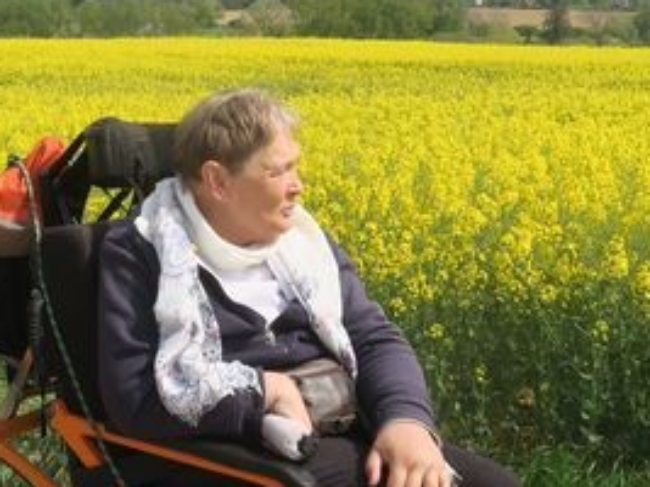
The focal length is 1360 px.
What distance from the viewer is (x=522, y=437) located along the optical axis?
17.8ft

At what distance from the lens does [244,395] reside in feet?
8.86

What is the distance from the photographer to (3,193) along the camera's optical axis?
9.90 ft

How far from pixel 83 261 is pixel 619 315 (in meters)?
2.92

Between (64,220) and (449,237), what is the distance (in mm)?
3200

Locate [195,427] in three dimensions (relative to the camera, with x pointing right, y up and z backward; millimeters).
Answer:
(-255, -361, -2700)

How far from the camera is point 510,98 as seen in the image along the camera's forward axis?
15662 mm

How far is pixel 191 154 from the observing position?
9.49 feet

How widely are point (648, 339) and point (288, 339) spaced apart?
8.64 ft

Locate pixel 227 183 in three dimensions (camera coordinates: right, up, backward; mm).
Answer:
(-205, 125, -2864)

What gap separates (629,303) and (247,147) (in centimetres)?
289

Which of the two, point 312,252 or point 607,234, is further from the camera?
point 607,234

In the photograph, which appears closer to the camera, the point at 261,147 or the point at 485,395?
the point at 261,147

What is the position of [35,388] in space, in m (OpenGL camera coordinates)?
(-0.67, -0.34, -3.16)

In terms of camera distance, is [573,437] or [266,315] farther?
[573,437]

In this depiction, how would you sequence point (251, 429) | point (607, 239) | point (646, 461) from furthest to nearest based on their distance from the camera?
point (607, 239)
point (646, 461)
point (251, 429)

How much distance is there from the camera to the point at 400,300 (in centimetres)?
583

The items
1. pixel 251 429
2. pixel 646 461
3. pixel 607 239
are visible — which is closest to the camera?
pixel 251 429

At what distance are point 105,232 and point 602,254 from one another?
3.34 meters

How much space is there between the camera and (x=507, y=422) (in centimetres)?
545

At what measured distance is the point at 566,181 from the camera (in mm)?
7238

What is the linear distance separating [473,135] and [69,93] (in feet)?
34.9

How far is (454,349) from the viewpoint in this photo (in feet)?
18.2
